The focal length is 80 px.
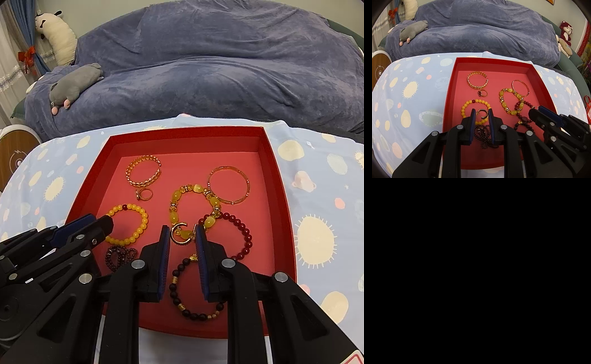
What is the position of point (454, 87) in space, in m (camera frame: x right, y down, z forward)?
(-0.065, -0.004, 0.195)

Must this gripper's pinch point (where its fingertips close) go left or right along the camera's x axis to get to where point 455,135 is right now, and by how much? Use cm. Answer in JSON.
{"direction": "left", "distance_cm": 2.2}

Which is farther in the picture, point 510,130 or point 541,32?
point 541,32

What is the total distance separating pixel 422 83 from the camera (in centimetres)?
20.8

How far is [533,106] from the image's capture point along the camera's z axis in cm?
19.6

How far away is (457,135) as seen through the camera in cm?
6.3

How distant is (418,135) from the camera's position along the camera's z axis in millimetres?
125

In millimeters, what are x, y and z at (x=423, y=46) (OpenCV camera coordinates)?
(-538, -395, 576)

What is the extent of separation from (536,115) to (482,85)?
14.5cm

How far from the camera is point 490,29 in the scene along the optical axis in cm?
67.8

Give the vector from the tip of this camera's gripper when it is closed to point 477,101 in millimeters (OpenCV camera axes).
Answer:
(-10, -7, 59)

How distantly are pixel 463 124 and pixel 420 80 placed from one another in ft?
0.738

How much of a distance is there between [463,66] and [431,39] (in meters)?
0.649

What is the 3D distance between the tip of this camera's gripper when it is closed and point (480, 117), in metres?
0.048

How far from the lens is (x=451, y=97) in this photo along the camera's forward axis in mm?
171

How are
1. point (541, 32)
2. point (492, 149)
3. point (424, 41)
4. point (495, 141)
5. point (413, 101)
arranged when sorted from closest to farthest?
point (495, 141), point (492, 149), point (413, 101), point (424, 41), point (541, 32)

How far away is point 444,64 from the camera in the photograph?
0.265 meters

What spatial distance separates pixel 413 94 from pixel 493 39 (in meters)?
0.698

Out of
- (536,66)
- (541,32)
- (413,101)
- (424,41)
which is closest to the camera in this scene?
(413,101)

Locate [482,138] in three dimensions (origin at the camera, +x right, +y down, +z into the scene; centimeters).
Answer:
(0.1, 9.6, 14.1)

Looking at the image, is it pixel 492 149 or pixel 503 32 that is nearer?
pixel 492 149

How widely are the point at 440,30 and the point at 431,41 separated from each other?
213mm

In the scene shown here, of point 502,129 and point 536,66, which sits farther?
point 536,66

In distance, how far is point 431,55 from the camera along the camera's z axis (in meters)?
0.295

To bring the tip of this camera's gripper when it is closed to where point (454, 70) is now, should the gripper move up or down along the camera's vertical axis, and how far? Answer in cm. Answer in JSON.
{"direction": "up", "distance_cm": 7.9}

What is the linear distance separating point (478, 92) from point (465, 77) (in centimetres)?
6.3

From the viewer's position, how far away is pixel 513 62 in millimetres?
234
